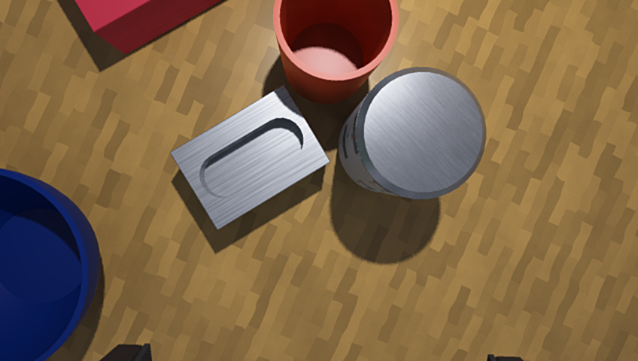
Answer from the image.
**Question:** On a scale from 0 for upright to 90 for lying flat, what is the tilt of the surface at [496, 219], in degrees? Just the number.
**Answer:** 90

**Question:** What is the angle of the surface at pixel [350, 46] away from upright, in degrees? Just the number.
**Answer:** 90

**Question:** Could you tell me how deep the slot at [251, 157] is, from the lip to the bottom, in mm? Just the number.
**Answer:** 15

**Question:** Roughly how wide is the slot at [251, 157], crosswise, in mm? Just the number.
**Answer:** 31

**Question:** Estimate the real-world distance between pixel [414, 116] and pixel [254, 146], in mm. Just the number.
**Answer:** 123

